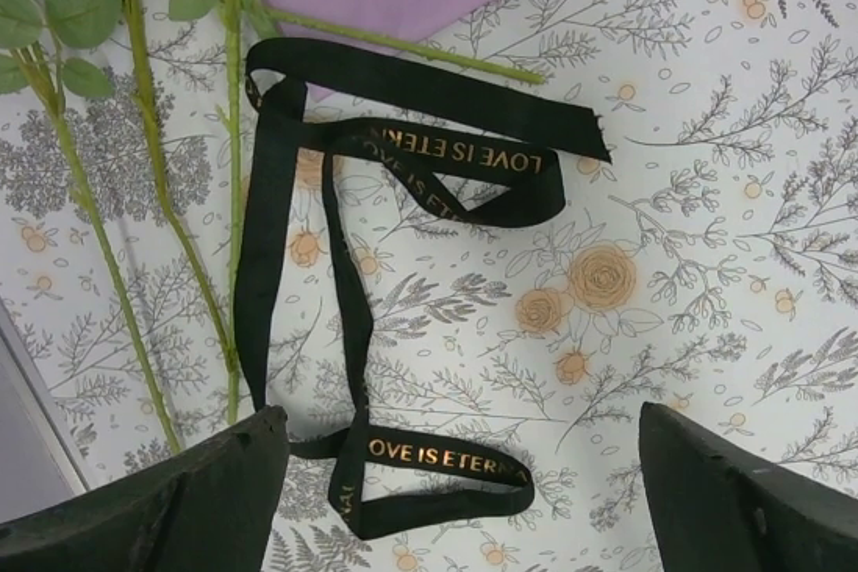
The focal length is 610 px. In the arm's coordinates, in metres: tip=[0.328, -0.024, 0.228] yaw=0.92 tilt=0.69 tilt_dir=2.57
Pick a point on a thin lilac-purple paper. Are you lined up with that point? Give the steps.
Thin lilac-purple paper: at (403, 0)
Going straight down, the gripper lands at: (486, 309)
Offset right in the image: about -0.045 m
Offset up in the image: about 0.169 m
Image right, in the arm's axes = (cos(yaw), sin(yaw)) = (cos(0.92), sin(0.92)) = (0.606, 0.796)
Image up, in the arm's axes = (-sin(yaw), cos(yaw)) = (-0.796, 0.606)
Move = offset right * image right + offset up * image up = -0.045 * (0.606, 0.796) + 0.169 * (-0.796, 0.606) = (-0.162, 0.067) m
Goal = tip + move = (0.328, -0.024) + (-0.162, 0.067) = (0.166, 0.043) m
Length of the move = sqrt((-0.162)^2 + 0.067^2) = 0.175 m
Lined up (within 0.02 m)? 0.175 >= 0.02, so no
